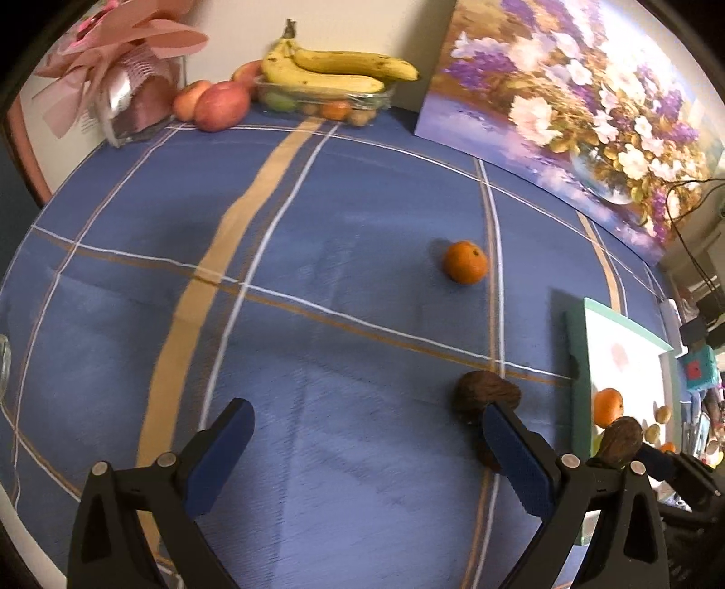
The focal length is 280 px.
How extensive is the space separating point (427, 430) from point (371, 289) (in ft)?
0.34

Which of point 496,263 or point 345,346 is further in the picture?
point 496,263

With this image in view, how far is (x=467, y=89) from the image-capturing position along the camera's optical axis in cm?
24.7

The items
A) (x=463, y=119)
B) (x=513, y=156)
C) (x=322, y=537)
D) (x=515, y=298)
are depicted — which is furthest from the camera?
(x=513, y=156)

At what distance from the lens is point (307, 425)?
0.15 m

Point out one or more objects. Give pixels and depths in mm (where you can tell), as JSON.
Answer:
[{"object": "white tray", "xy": [578, 361], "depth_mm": 194}, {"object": "worktop", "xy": [316, 253], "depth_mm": 204}, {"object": "painting", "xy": [566, 99]}, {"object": "brown fruit", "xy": [485, 393], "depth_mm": 152}, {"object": "banana dish", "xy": [335, 74]}]

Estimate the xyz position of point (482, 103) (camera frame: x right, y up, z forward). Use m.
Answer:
(0.151, 0.279, 0.257)

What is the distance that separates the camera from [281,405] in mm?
156

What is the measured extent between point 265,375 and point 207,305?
0.217ft

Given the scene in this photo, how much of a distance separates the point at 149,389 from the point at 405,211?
251mm

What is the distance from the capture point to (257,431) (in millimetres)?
147

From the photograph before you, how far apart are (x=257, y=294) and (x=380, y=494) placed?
0.502 feet

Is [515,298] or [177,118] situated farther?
[177,118]

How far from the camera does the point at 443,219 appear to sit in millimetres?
244

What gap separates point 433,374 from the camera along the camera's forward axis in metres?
0.18

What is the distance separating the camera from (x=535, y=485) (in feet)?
0.20

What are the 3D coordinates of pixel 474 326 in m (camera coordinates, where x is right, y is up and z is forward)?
(0.083, -0.006, 0.204)

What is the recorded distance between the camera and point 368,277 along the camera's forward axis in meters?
0.20
